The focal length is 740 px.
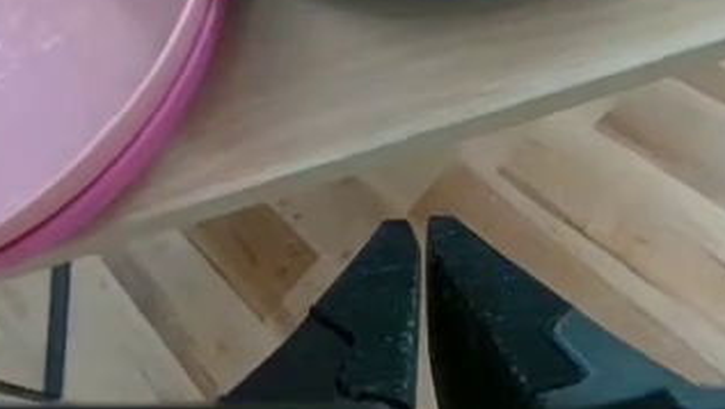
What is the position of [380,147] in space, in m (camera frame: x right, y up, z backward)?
(0.005, 0.018, -0.222)

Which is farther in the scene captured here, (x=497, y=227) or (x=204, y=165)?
(x=497, y=227)

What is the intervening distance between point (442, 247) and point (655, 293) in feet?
0.856

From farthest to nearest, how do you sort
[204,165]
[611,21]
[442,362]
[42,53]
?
[42,53] → [204,165] → [611,21] → [442,362]

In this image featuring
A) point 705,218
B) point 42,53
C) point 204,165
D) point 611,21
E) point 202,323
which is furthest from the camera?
point 202,323

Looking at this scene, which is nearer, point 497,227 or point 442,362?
point 442,362

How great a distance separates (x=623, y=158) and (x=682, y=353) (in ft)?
0.299

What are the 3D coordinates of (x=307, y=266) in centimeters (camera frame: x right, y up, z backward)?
(-2.8, -3.1, -38.6)

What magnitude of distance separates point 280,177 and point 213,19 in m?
0.060

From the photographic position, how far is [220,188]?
0.771ft

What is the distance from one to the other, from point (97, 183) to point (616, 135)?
24.3 cm

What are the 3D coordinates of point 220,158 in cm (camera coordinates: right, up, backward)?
(-4.6, 1.5, -23.9)

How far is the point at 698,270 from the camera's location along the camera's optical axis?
32.2 centimetres

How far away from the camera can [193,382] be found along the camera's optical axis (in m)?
0.381

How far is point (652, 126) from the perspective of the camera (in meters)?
0.353

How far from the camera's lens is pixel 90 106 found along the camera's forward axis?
10.17 inches

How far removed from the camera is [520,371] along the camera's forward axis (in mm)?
65

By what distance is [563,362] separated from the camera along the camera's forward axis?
0.066 m

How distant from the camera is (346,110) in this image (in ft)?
0.758

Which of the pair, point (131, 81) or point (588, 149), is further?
point (588, 149)

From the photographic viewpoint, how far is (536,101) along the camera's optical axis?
21.3 cm

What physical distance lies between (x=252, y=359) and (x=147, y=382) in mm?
60

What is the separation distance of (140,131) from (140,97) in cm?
1.6
